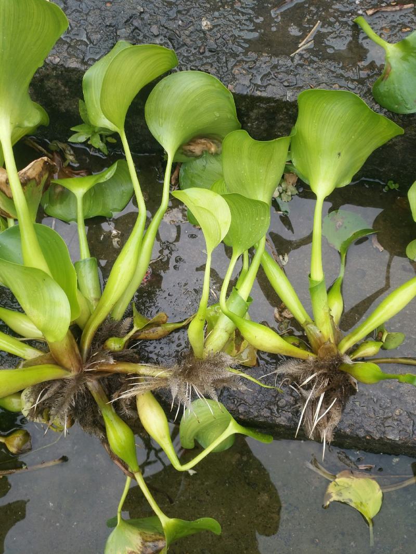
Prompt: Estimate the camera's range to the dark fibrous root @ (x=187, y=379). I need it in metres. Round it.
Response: 0.50 metres

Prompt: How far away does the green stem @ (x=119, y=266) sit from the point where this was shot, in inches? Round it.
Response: 20 inches

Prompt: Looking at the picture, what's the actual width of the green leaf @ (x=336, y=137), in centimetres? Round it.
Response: 7 centimetres

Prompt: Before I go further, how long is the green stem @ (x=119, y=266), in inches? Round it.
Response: 7 inches

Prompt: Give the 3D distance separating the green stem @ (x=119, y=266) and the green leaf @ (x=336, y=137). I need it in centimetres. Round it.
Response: 18 centimetres

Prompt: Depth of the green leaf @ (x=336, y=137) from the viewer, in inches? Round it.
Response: 19 inches

